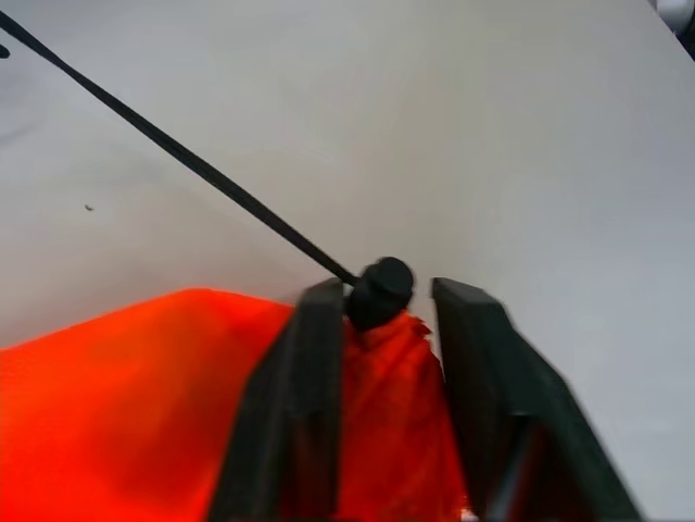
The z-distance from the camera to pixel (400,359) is 88 mm.
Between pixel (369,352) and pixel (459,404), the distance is 21 mm.
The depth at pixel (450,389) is 81 mm.
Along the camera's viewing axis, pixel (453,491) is 74 mm out.
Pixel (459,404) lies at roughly 75 mm from the camera.
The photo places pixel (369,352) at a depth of 89 mm.
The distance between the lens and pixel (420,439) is 79 mm.
